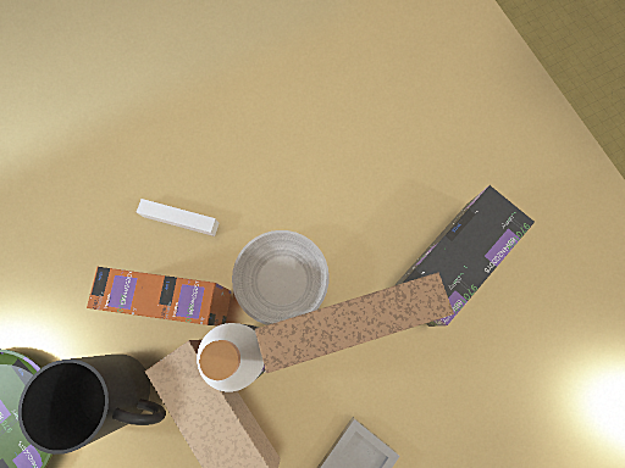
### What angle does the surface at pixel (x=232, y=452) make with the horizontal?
0 deg

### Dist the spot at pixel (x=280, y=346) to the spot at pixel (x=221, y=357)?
6.6 cm

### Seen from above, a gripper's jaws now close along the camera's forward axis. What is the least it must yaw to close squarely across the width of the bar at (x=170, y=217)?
15 deg

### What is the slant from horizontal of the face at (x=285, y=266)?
0 deg

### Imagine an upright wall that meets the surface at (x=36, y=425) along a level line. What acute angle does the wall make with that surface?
0 deg

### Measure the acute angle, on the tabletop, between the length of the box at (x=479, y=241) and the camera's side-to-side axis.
47 deg

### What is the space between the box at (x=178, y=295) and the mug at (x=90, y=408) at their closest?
4.6 cm

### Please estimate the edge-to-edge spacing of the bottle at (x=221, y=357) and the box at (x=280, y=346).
0.9 cm

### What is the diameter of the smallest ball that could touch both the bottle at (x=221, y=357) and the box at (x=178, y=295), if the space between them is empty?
1.0 cm

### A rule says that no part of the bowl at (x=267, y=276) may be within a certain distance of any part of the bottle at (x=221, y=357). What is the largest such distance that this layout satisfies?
0.6 cm

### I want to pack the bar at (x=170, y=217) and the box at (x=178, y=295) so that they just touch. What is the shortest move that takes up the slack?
6.2 cm

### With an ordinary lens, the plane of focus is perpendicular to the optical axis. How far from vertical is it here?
77 deg

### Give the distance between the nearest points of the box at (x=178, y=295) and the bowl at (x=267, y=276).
0.7 cm

